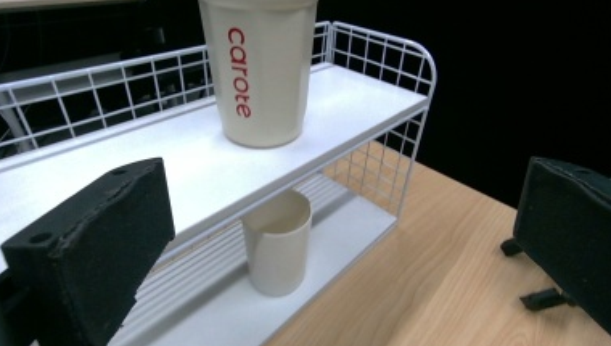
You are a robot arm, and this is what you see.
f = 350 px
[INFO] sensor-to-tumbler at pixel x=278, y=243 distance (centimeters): 33
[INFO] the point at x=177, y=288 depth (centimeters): 39
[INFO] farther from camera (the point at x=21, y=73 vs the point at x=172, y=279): point at x=21, y=73
